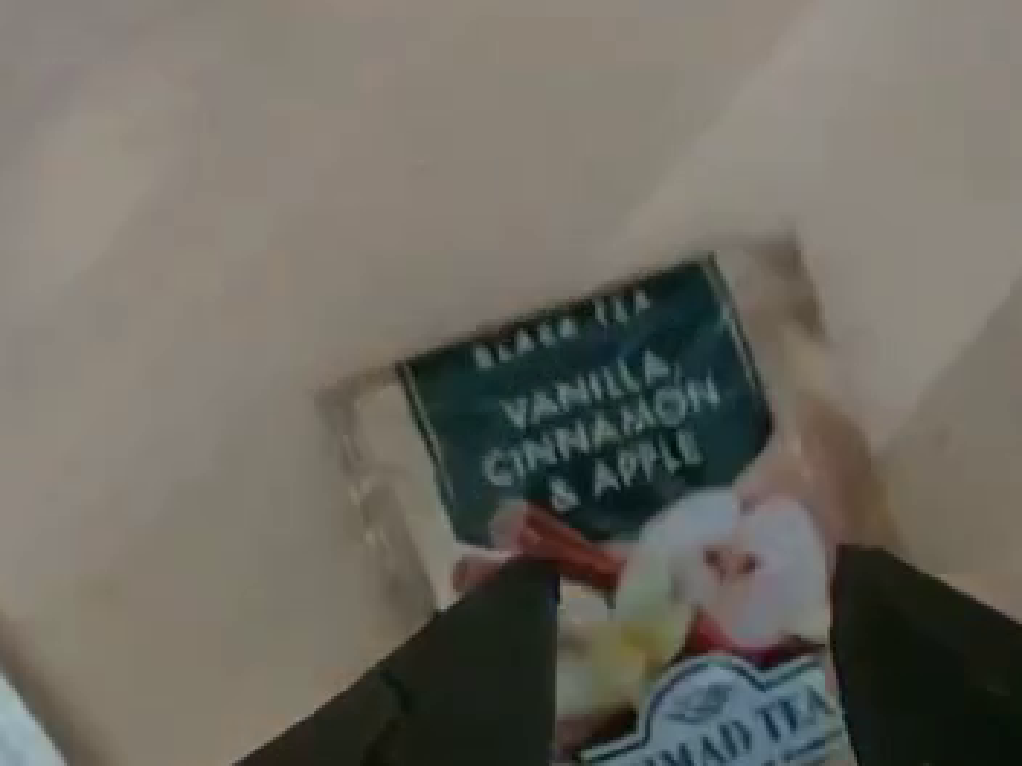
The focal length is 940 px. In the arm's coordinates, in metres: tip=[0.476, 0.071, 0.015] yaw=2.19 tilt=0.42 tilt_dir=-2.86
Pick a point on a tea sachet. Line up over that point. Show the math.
Tea sachet: at (637, 561)
Spot straight below the gripper: (674, 566)
Gap right in the image: about -0.004 m
Gap up in the image: about 0.001 m
Image right, in the arm's axes = (cos(yaw), sin(yaw)) = (cos(2.19), sin(2.19)) = (-0.580, 0.814)
Image up, in the arm's axes = (-sin(yaw), cos(yaw)) = (-0.814, -0.580)
Move = gap right * image right + gap up * image up = -0.004 * (-0.580, 0.814) + 0.001 * (-0.814, -0.580) = (0.002, -0.004) m
Goal = tip + move = (0.476, 0.071) + (0.002, -0.004) = (0.478, 0.067) m
Length of the move = sqrt(0.002^2 + (-0.004)^2) = 0.004 m
Lined up to begin with (within 0.02 m)? 0.004 < 0.02, so yes
